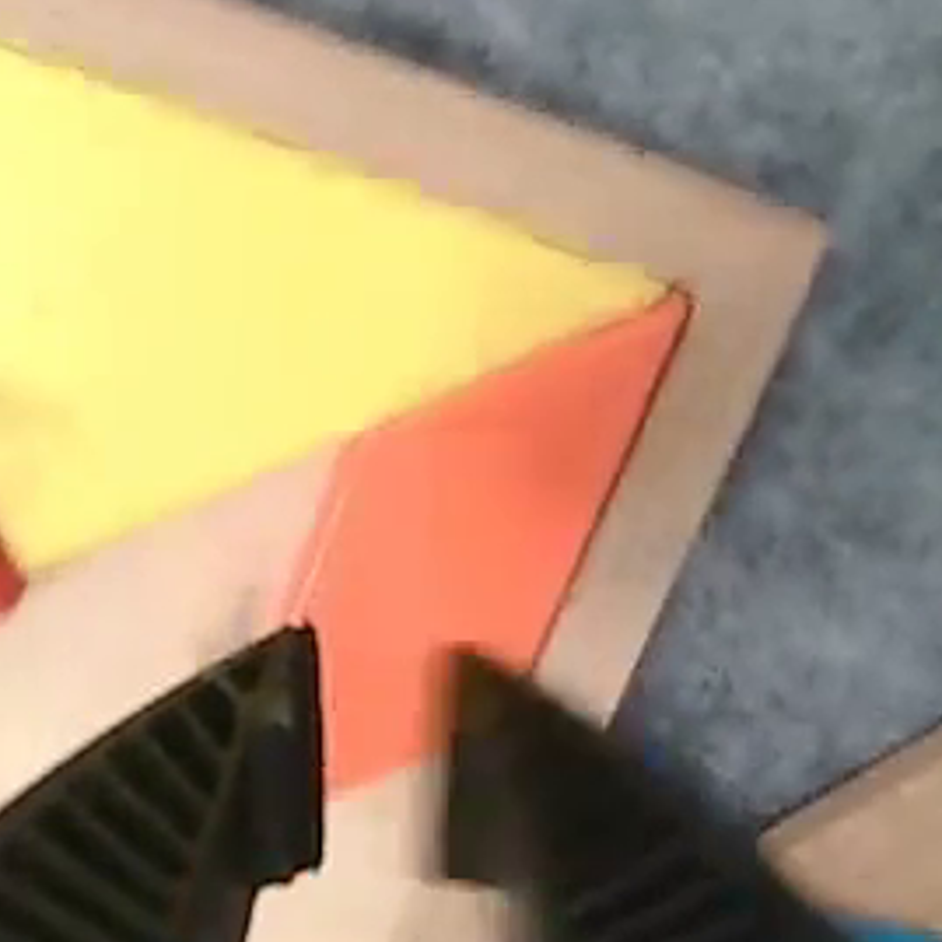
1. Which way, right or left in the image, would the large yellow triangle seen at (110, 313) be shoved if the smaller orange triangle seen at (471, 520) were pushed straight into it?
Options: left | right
left
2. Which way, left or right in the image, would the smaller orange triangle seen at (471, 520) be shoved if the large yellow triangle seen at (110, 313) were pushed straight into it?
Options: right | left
right
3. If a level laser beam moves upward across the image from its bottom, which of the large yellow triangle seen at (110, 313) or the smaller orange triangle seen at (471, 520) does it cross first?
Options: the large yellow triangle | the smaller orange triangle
the smaller orange triangle
